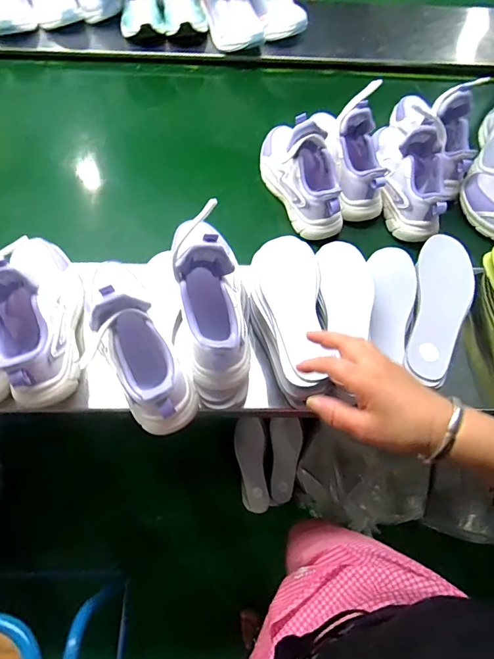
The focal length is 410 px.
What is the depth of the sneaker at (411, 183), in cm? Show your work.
Edges: (398, 129), (411, 243)
True span across the view ≈ 20.1 cm
Apparent span = √((411 − 398)² + (243 − 129)²) = 115 px
Depth = focal length × true span / apparent span = 410 × 20.1 / 115 = 71.7 cm
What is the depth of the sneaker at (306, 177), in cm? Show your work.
Edges: (297, 116), (329, 238)
True span across the view ≈ 21.8 cm
Apparent span = √((329 − 297)² + (238 − 116)²) = 126 px
Depth = focal length × true span / apparent span = 410 × 21.8 / 126 = 70.9 cm
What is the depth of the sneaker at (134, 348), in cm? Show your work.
Edges: (97, 268), (178, 431)
True span across the view ≈ 21.9 cm
Apparent span = √((178 − 97)² + (431 − 268)²) = 182 px
Depth = focal length × true span / apparent span = 410 × 21.9 / 182 = 49.3 cm
